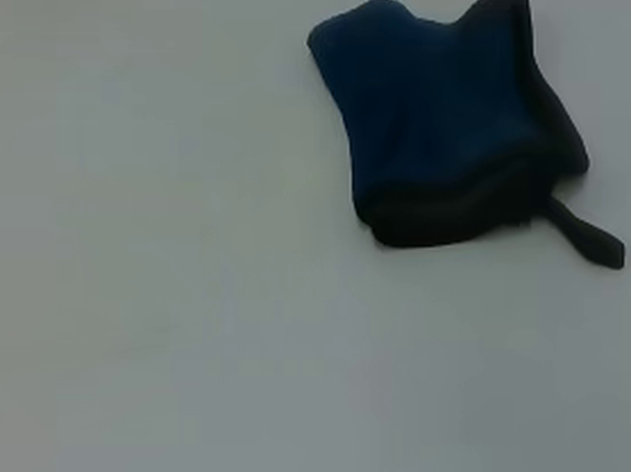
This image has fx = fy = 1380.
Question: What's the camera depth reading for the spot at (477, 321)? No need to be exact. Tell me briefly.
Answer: The spot at (477, 321) sits about 21in away.

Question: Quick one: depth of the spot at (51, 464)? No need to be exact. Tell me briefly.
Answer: It's about 20in away.

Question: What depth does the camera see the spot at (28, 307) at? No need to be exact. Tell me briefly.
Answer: About 22in from the camera.

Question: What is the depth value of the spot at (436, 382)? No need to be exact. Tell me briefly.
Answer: Its depth is about 21in.

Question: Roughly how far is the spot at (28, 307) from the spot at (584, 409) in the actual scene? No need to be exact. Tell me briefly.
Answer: Roughly 9in.

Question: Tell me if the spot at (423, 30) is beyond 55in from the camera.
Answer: Nope

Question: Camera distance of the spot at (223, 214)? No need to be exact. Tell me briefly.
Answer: Close to 23in.

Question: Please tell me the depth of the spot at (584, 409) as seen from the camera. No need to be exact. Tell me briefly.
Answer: Maybe 21in.

